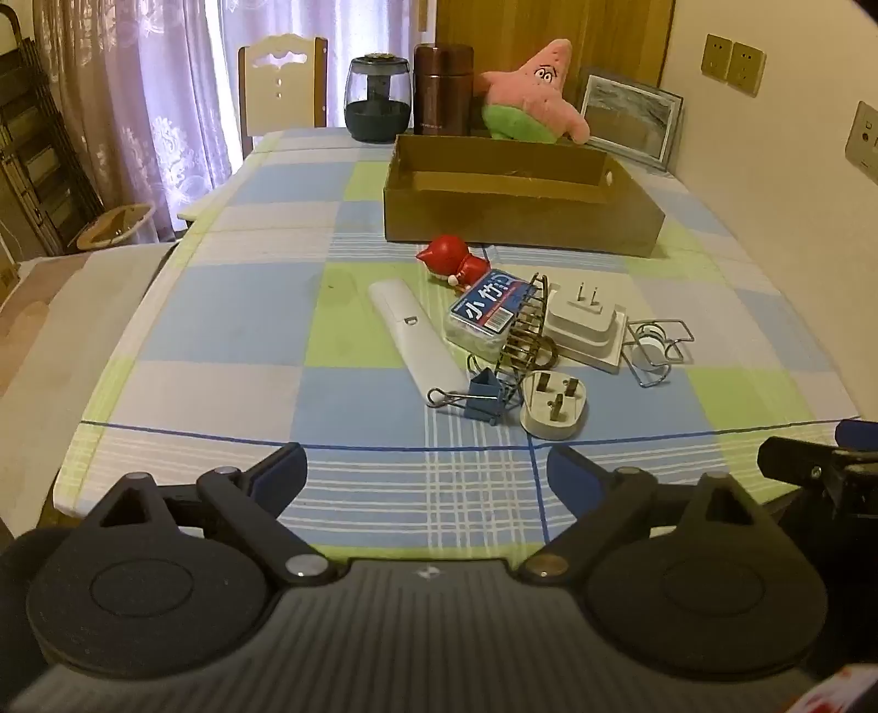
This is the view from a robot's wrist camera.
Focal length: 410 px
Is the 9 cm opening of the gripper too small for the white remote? no
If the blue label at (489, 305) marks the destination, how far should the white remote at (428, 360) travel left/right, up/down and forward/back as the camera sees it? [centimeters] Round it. 5 cm right; 5 cm up; 2 cm forward
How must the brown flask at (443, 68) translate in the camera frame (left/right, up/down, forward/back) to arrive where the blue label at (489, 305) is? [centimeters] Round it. 2 cm right; 45 cm down; 25 cm back
